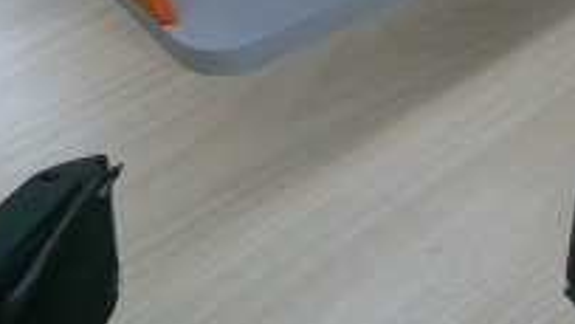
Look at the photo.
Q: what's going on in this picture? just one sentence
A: a close-up of a light wood-grain surface with dark gripper fingers at the left and right edges, and part of a grey object with a bit of orange on it at the top.
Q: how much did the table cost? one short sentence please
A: the photo can't tell me what the table cost.
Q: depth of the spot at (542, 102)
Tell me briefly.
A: It's roughly 21.1 cm from the lens.
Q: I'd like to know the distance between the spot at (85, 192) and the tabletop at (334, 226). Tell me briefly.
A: Around 10.4 cm, point to point.
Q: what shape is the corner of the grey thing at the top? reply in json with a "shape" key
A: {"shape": "rounded"}
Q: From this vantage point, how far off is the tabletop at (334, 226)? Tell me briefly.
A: About 18.0 cm.
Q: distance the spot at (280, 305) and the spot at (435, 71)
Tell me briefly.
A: Around 11.1 cm, point to point.
